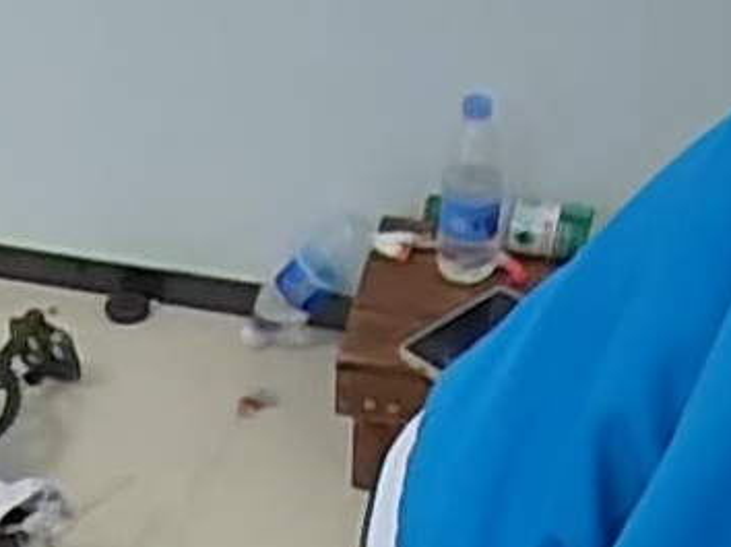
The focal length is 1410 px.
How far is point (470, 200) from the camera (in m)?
1.495
